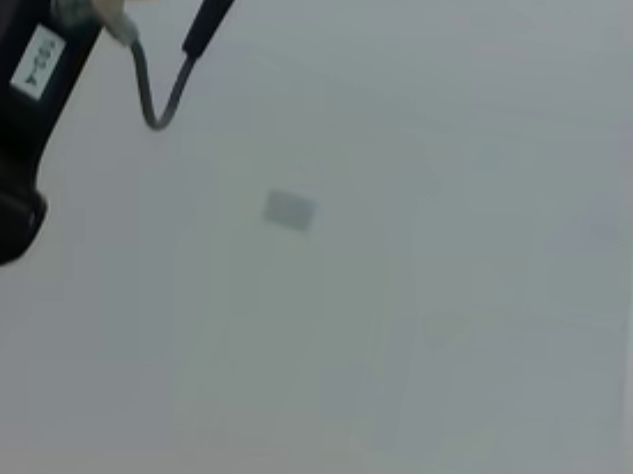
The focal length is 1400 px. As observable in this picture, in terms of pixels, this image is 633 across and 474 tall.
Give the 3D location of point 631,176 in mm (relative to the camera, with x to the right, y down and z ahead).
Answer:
(178, -34, 830)

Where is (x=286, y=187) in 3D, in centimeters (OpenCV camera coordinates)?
(-1.8, -3.0, 85.8)

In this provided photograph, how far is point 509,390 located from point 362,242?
12.2 cm

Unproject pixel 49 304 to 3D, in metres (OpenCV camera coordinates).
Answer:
(-0.170, 0.043, 0.882)

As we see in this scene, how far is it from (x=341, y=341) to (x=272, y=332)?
0.140ft

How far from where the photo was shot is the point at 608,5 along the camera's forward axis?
2.741 ft

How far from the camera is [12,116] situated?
38.5 centimetres

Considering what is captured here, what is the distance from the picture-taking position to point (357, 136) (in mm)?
852

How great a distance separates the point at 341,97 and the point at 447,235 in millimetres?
104

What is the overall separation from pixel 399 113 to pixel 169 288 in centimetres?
17.7

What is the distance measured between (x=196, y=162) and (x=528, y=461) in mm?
267

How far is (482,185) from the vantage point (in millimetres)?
841

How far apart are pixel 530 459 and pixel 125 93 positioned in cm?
33.1

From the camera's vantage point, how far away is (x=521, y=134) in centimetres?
83.9

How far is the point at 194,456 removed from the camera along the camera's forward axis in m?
0.865

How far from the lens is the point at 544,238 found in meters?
0.836

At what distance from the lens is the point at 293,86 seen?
0.858 meters

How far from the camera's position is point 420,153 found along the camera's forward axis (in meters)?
0.847
